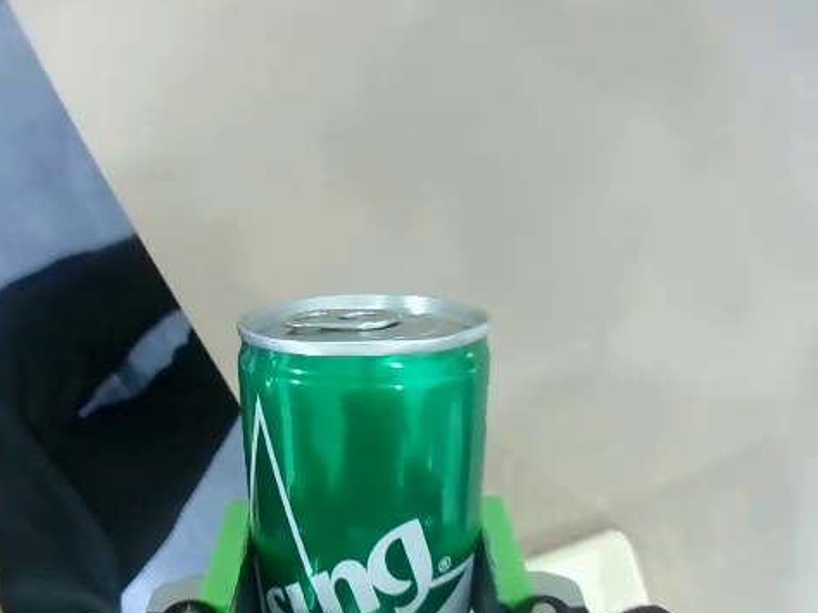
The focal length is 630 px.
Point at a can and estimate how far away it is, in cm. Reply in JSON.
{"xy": [364, 389], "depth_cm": 10.5}
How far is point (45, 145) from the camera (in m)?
1.415
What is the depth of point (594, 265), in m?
0.392
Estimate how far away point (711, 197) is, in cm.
35.3
